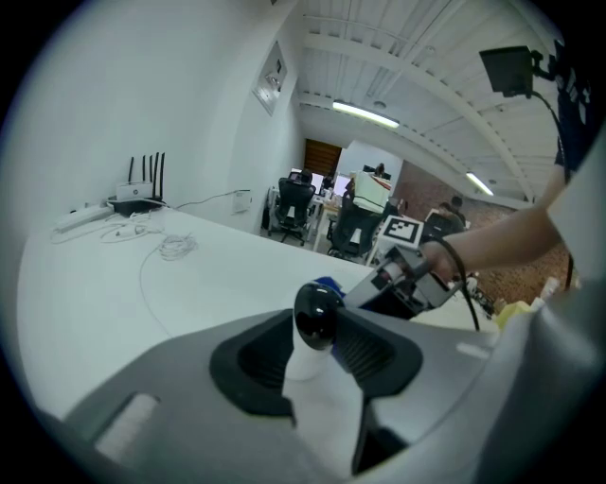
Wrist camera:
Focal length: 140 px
What's nearer the camera in this picture, the glossy black dome near 316,316 or pixel 261,129? The glossy black dome near 316,316.
What depth does the camera see pixel 393,146 at, in meters? 2.75m.
How far is the glossy black dome near 316,316 from pixel 381,189, in meters? 1.35m.
Measured from the camera, is pixel 216,147 farther than pixel 290,201? No.
